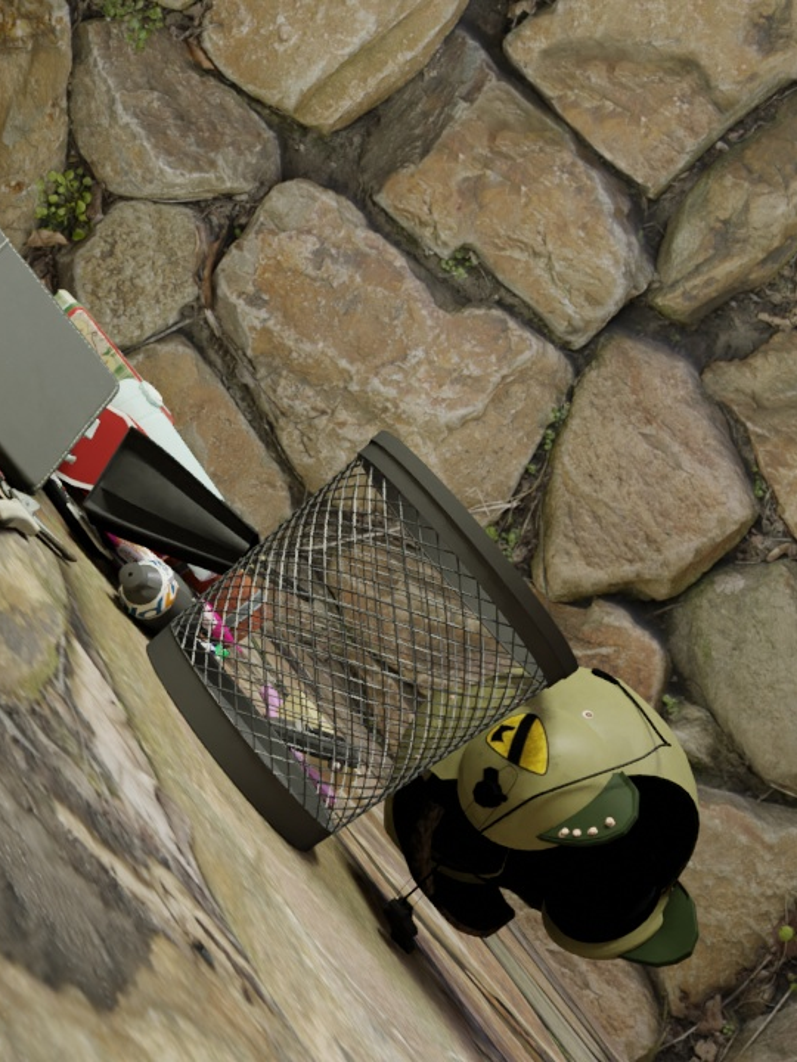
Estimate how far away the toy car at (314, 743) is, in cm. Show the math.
Opposite edges: (272, 727), (359, 756)
Physical size across the view ≈ 8.3 cm
Apparent size = sqrt((359 - 272)^2 + (756 - 727)^2) = 92 px
Focal length ≈ 1350 px
Depth = focal length * physical size / apparent size = 1350 * 8.3 / 92 = 121.8 cm
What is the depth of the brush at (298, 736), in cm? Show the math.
Opposite edges: (263, 685), (338, 796)
Physical size across the view ≈ 13.5 cm
Apparent size = sqrt((338 - 263)^2 + (796 - 685)^2) = 134 px
Depth = focal length * physical size / apparent size = 1350 * 13.5 / 134 = 136.0 cm
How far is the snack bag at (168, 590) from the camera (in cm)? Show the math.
Opposite edges: (103, 536), (219, 578)
Physical size across the view ≈ 11.5 cm
Apparent size = sqrt((219 - 103)^2 + (578 - 536)^2) = 123 px
Depth = focal length * physical size / apparent size = 1350 * 11.5 / 123 = 126.2 cm
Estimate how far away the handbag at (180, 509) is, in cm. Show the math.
Opposite edges: (99, 468), (229, 571)
Physical size across the view ≈ 13.5 cm
Apparent size = sqrt((229 - 99)^2 + (571 - 468)^2) = 166 px
Depth = focal length * physical size / apparent size = 1350 * 13.5 / 166 = 109.8 cm
